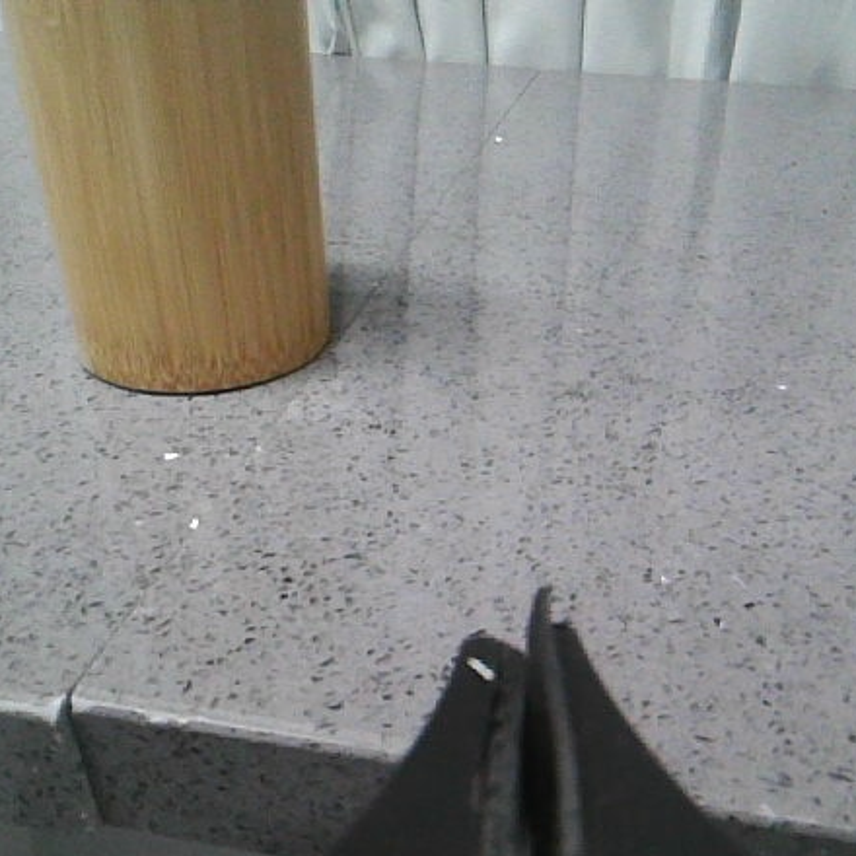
Input: How far past the fingertips, in the pointing direction, is the bamboo cylinder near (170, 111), in centimeters?
Output: 16.6 centimeters.
Input: Test item: indicate whether the bamboo cylinder is located left or right of the gripper.
Output: Left.
